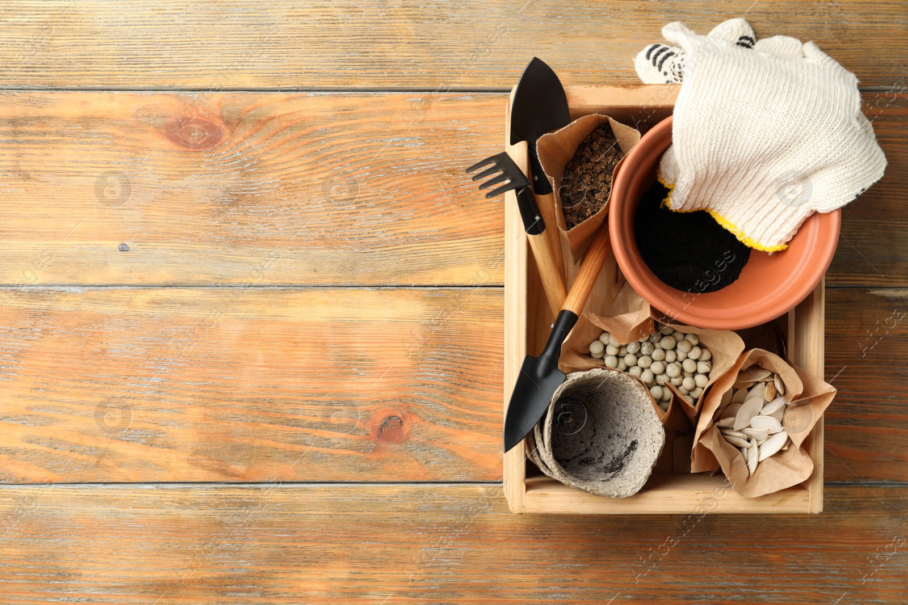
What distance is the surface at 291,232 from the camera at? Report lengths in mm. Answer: 796 millimeters
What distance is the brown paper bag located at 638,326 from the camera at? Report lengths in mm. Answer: 667 millimeters
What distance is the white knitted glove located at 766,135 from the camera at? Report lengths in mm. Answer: 573 millimeters
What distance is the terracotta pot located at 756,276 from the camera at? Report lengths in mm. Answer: 638 millimeters
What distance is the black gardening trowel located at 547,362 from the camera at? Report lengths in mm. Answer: 644 millimeters
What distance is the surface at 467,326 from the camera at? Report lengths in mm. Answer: 797 millimeters
